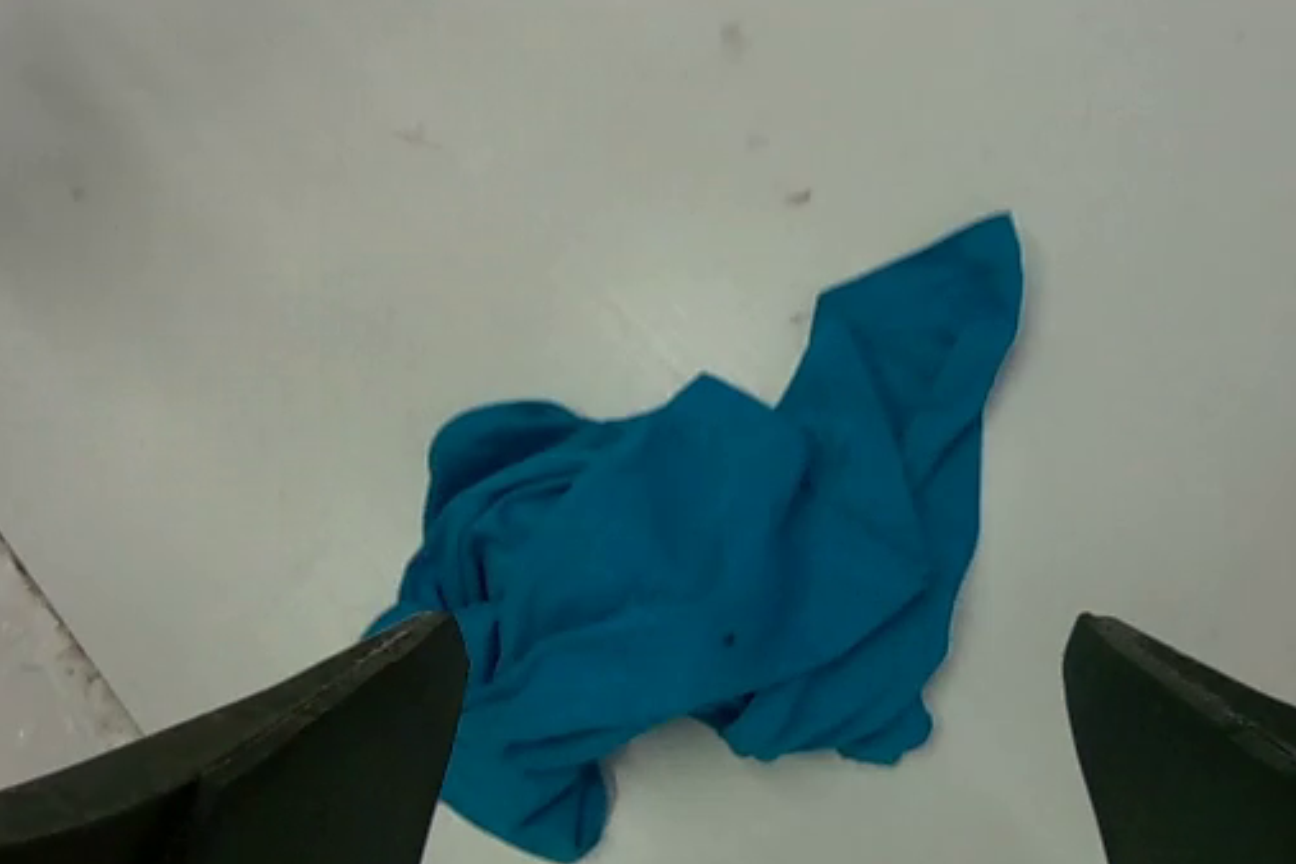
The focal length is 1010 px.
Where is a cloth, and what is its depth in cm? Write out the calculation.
Position in the image: (727, 561)
Edge pixels: (680, 393), (812, 748)
Span in pixels = sqrt((812 - 680)^2 + (748 - 393)^2) = 379 px
Actual span: about 16.9 cm
Distance = focal length * actual span / span in pixels = 1010 * 16.9 / 379 = 45.0 cm
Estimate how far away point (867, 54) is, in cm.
51.4
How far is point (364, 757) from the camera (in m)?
0.114
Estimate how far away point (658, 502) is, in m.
0.435
